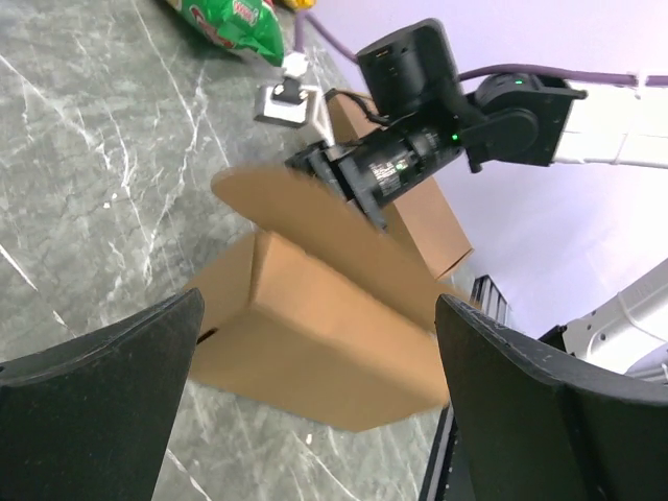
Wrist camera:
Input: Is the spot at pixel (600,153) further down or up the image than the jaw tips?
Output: Up
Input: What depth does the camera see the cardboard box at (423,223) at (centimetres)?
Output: Around 50.8 centimeters
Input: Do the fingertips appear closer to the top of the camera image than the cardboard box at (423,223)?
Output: No
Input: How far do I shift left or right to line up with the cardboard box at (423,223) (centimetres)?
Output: Right by 11.5 centimeters
